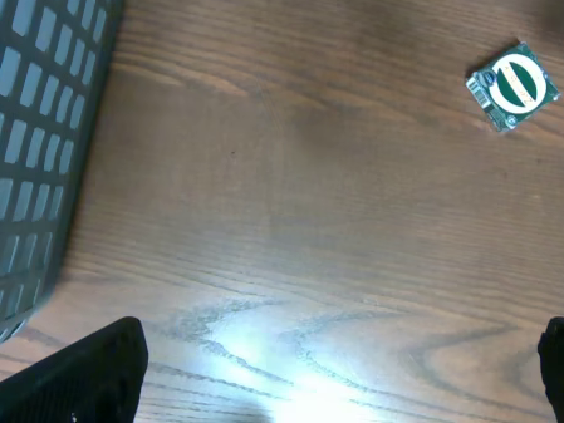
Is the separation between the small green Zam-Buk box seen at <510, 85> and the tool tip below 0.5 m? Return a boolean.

True

